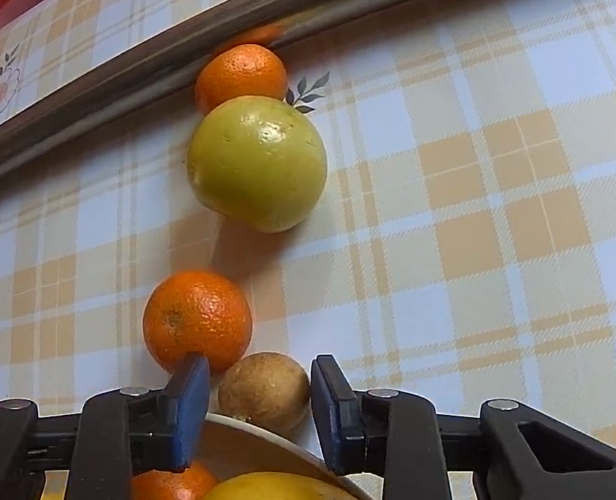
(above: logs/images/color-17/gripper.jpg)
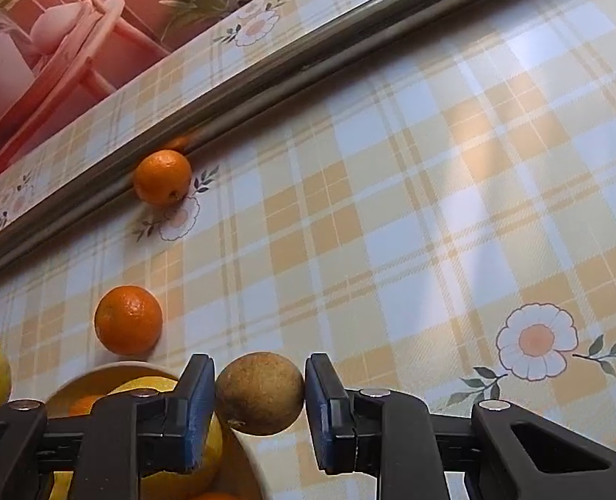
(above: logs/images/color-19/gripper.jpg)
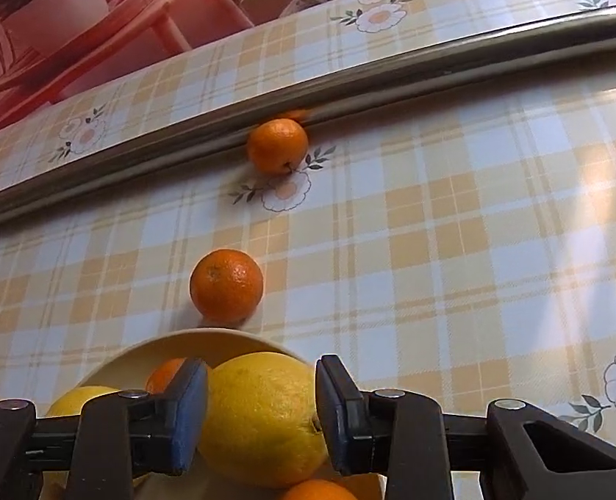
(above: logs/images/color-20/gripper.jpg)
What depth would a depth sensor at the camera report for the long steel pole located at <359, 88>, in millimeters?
311
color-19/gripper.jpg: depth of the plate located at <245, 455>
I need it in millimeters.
194
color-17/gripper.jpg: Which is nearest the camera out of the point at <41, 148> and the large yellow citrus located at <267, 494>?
large yellow citrus located at <267, 494>
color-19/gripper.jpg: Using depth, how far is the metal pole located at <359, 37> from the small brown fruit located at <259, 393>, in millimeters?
223
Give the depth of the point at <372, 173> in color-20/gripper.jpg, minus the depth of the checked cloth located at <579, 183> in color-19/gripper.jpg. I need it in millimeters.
97
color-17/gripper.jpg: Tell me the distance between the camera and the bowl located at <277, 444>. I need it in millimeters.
146
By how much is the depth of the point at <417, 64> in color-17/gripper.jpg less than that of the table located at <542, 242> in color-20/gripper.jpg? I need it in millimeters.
47
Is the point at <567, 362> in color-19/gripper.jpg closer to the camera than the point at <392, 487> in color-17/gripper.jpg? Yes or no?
no
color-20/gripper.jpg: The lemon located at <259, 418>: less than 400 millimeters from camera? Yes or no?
yes
